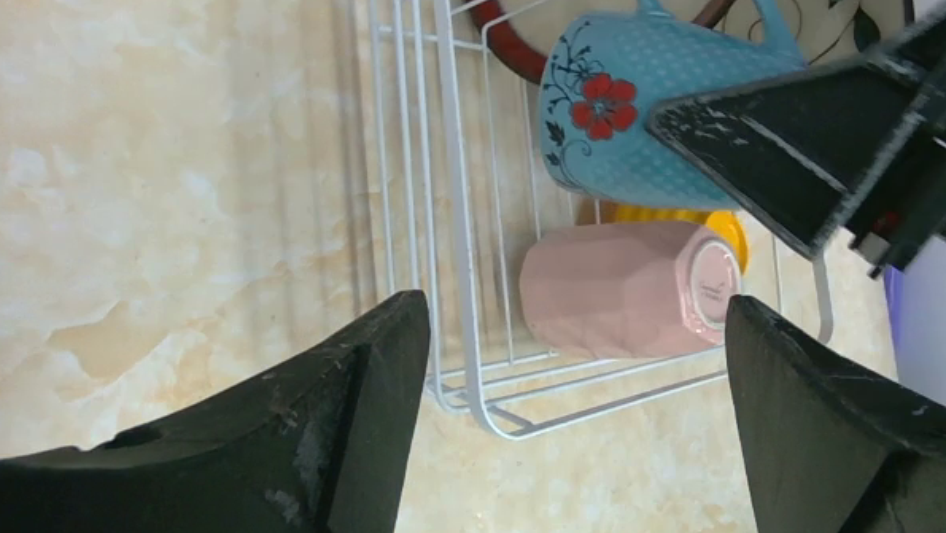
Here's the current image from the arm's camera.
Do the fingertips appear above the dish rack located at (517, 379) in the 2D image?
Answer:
Yes.
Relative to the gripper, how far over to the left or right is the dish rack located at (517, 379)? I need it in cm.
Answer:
It's 3.5 cm to the left.
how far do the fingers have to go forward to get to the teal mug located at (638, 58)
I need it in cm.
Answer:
Approximately 13.9 cm.
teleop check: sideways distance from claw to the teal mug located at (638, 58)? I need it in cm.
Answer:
Something like 2.5 cm to the right.
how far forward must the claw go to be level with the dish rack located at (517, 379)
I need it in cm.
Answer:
12.3 cm more.
